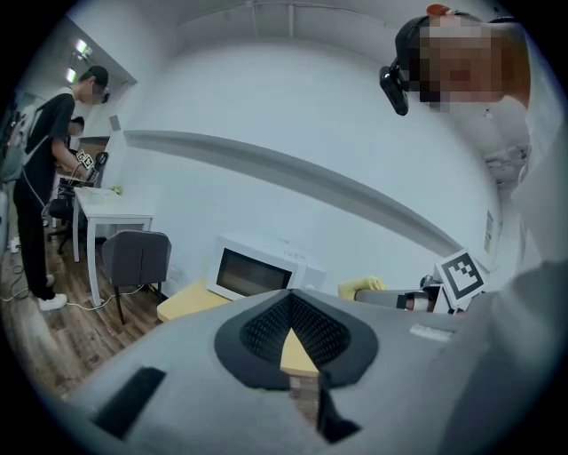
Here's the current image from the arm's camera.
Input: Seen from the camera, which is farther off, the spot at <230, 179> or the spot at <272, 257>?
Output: the spot at <230, 179>
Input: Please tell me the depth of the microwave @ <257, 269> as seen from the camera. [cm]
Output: around 48.3 centimeters
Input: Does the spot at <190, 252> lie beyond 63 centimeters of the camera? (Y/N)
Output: Y
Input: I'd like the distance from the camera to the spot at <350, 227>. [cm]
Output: around 89.4 centimeters
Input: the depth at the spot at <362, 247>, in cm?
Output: around 89.0 centimeters
